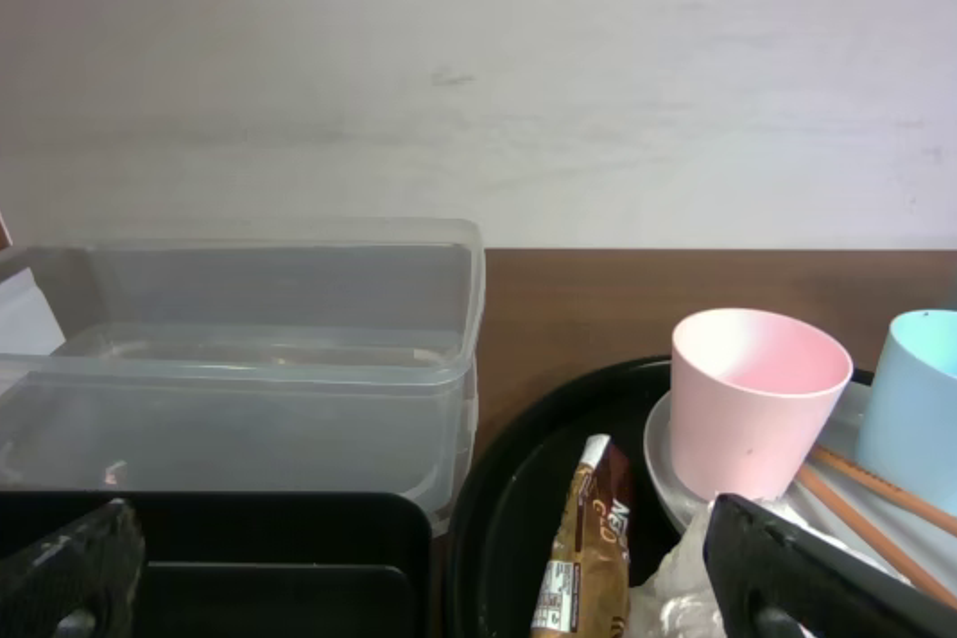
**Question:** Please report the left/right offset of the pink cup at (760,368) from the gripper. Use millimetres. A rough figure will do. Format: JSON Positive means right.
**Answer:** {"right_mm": 172}

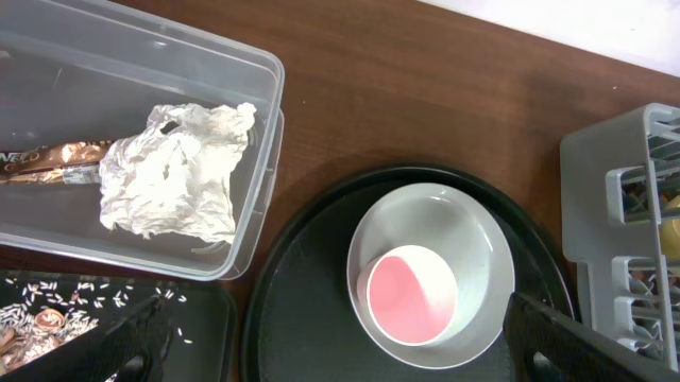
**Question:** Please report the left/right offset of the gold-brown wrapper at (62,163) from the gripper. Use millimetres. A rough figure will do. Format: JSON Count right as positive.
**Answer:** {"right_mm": -241}

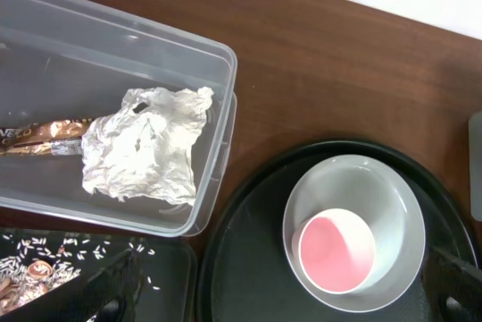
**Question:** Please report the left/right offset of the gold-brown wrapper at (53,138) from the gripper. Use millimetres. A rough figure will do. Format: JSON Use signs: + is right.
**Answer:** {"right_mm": -239}

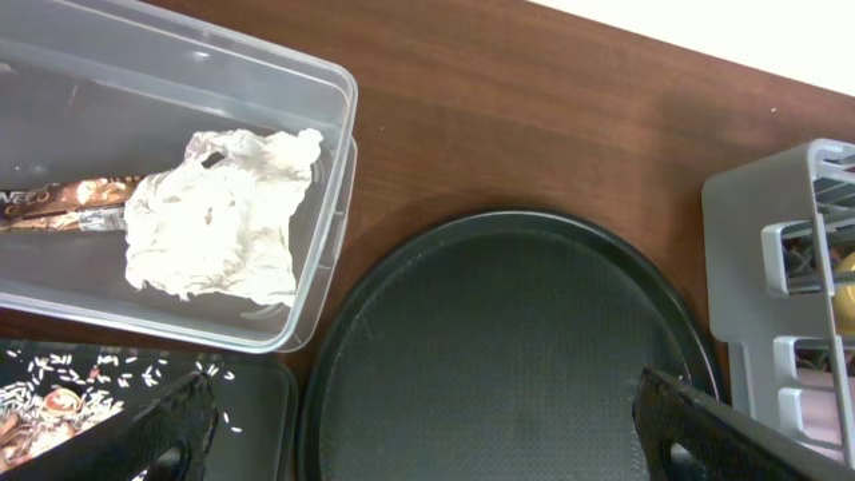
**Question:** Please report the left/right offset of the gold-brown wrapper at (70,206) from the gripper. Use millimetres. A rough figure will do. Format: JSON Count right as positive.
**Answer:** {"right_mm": -246}

